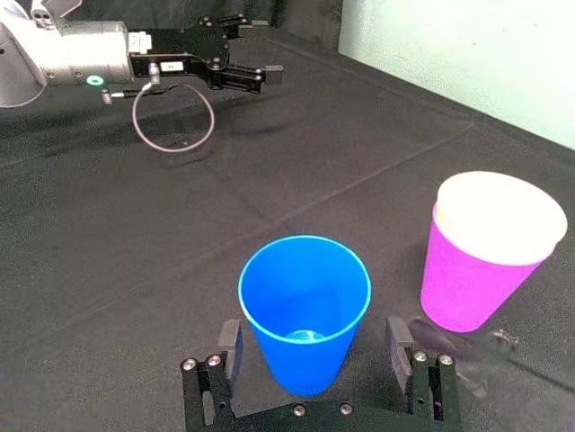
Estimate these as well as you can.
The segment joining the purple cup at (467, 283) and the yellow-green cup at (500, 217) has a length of 1.6 inches.
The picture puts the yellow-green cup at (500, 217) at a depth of 7.4 inches.
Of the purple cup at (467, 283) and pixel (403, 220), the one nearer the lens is the purple cup at (467, 283).
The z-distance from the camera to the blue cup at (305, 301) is 8.8 inches.
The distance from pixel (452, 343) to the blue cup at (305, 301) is 4.0 inches.
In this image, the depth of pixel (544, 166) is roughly 14.8 inches.
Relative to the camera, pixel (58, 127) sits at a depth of 18.4 inches.
